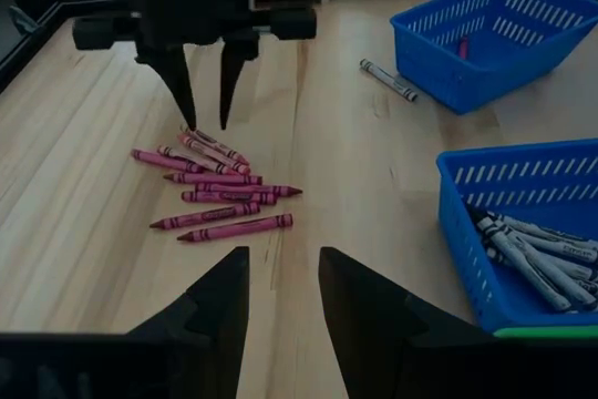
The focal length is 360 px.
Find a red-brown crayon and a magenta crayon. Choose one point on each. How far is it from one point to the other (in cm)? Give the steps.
Red-brown crayon: pixel (244, 210), depth ≈ 28.9 cm
Magenta crayon: pixel (280, 221), depth ≈ 27.9 cm
Gap in the image plane ≈ 3.0 cm
Depth gap = 28.9 − 27.9 = 1.0 cm
Total distance = √(gap in the image plane² + depth gap²) = √(3.0² + 1.0²) = 3.2 cm
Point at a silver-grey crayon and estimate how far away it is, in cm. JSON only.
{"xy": [490, 231], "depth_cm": 23.4}
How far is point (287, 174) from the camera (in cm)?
31.4
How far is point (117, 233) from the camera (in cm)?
29.8
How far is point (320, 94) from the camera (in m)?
0.375
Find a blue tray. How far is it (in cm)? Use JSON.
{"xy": [536, 182], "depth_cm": 24.3}
